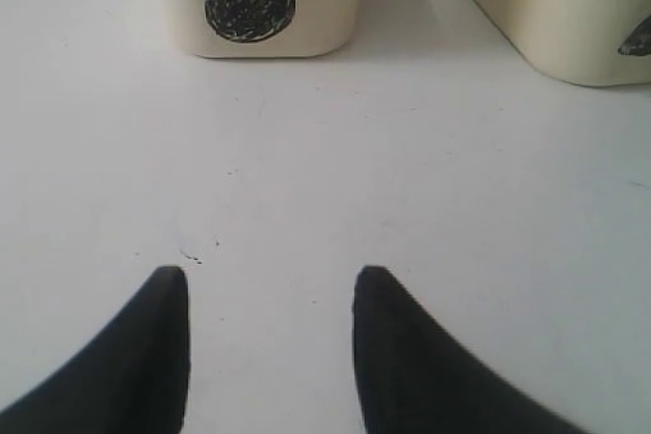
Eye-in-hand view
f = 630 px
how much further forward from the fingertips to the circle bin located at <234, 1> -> Approximately 36.4 cm
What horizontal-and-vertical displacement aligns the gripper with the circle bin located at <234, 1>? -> Left 2.3 cm, up 0.7 cm
